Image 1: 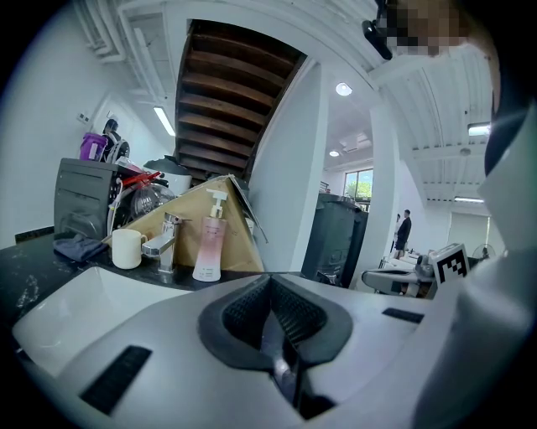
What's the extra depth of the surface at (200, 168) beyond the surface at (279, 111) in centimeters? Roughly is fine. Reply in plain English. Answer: Compared with the surface at (279, 111), the surface at (200, 168) is farther from the lens by 44 centimeters.
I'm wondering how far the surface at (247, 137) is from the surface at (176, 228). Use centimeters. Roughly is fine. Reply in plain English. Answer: Between the surface at (176, 228) and the surface at (247, 137), the distance is 180 centimeters.
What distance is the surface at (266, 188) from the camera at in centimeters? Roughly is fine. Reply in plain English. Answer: Seen from the camera, the surface at (266, 188) lies at a depth of 148 centimeters.
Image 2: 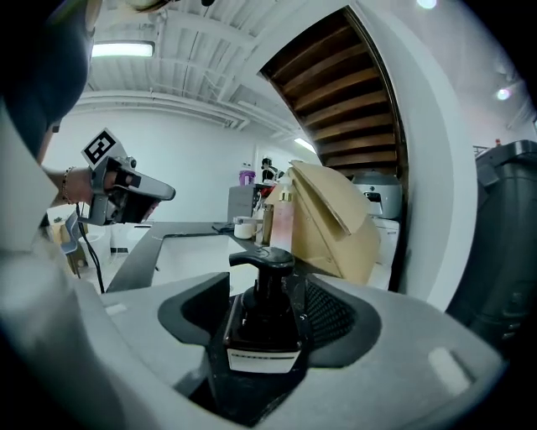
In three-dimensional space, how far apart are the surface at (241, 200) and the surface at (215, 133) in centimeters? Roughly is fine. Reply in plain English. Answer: Measured point to point, the surface at (241, 200) and the surface at (215, 133) are 209 centimeters apart.
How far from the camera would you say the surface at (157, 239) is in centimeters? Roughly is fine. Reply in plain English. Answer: The camera's distance to the surface at (157, 239) comes out to 41 centimeters.
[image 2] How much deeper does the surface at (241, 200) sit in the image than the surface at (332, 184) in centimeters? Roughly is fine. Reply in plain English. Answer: The front-to-back separation from the surface at (332, 184) back to the surface at (241, 200) is 63 centimeters.
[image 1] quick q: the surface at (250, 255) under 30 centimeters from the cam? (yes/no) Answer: No.
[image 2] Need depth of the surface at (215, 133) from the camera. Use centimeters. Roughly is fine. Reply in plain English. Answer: Looking through the camera, the surface at (215, 133) is about 222 centimeters away.
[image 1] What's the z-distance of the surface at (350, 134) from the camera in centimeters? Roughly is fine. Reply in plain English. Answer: The depth of the surface at (350, 134) is 309 centimeters.
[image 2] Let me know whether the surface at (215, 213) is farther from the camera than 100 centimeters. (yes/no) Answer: Yes.
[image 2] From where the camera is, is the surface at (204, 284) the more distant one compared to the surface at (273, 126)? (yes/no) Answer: No.
